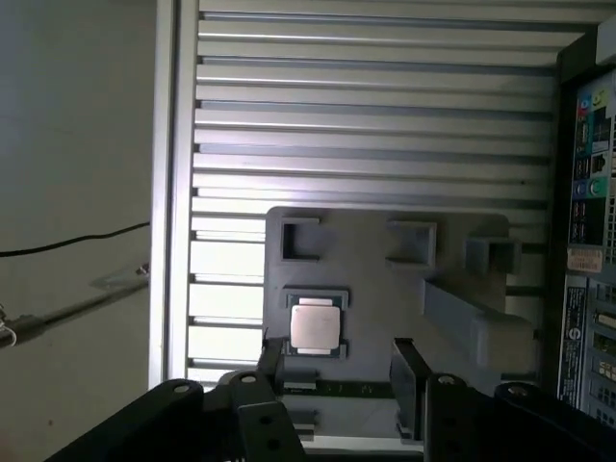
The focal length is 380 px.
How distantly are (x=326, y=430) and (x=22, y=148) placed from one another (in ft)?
4.384

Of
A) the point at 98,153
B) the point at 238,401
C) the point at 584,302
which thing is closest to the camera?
the point at 238,401

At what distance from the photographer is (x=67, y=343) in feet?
3.965

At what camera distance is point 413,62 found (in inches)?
13.31

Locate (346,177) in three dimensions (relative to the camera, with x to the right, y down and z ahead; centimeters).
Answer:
(3.4, -5.2, 34.4)

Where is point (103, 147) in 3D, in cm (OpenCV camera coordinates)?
(-65.0, -27.8, 119.4)

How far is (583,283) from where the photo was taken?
1.060 feet

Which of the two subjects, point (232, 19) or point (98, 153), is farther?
point (98, 153)

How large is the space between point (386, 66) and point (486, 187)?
5.54 inches

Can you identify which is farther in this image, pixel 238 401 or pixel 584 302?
pixel 584 302

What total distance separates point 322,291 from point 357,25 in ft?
0.782

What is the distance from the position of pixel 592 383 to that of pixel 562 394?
0.025 meters

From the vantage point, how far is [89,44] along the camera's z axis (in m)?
1.183

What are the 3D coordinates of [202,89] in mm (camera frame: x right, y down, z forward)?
(-96, -132, 343)

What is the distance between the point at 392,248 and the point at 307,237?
7.6 cm

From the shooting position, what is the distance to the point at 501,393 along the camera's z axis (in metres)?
0.105

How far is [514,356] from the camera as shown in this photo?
202 millimetres

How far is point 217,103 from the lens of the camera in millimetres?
344

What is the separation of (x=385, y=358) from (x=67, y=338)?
122.6cm

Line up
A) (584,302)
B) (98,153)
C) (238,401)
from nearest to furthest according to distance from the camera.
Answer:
1. (238,401)
2. (584,302)
3. (98,153)

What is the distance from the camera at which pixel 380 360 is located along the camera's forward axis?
0.344 m

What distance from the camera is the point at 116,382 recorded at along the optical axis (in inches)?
47.77

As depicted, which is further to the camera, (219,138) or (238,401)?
(219,138)
